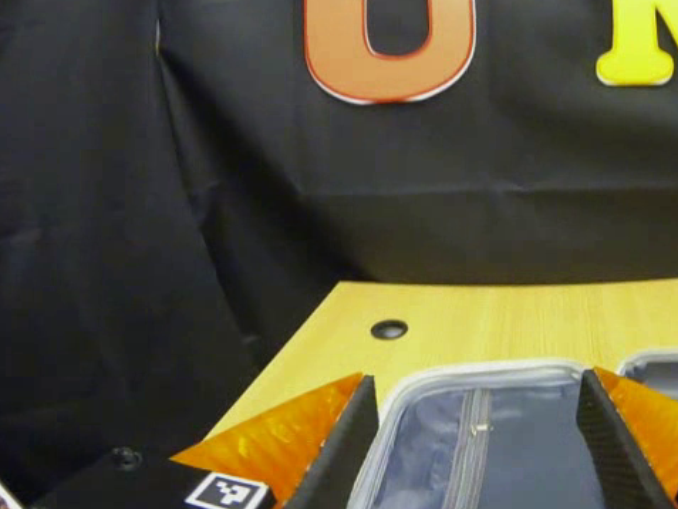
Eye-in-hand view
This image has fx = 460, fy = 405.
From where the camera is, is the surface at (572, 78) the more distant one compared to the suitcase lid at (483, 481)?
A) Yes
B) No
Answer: A
